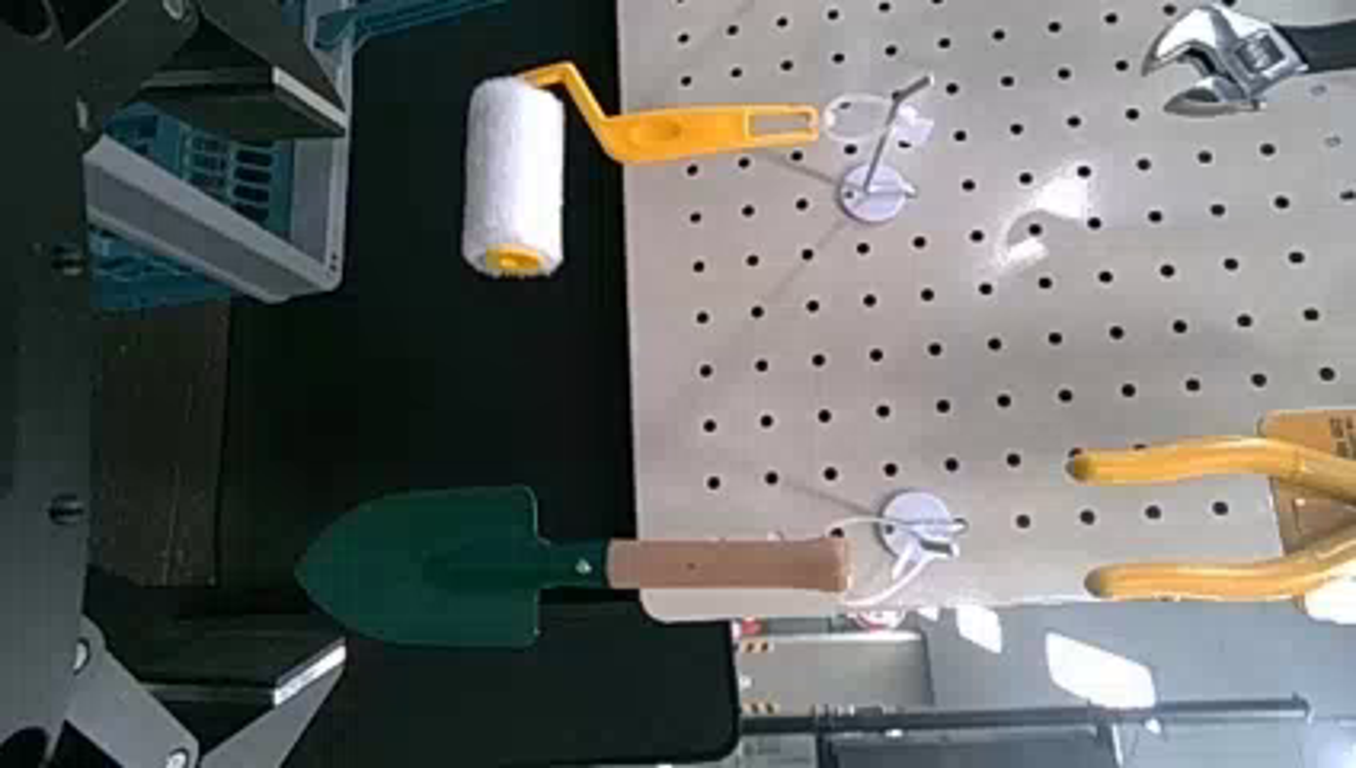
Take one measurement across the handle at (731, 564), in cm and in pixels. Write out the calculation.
Real size ~ 8.6 cm
Endpoints: (609, 564), (845, 564)
Apparent size = 845 - 609 = 236 px
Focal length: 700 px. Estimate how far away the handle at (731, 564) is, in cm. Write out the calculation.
Depth = focal length * real size / apparent size = 700 * 8.6 / 236 = 25.5 cm
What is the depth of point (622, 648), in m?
0.373
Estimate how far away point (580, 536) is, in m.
0.371
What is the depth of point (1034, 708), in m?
1.864
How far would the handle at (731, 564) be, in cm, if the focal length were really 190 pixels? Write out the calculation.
Depth = focal length * real size / apparent size = 190 * 8.6 / 236 = 6.9 cm
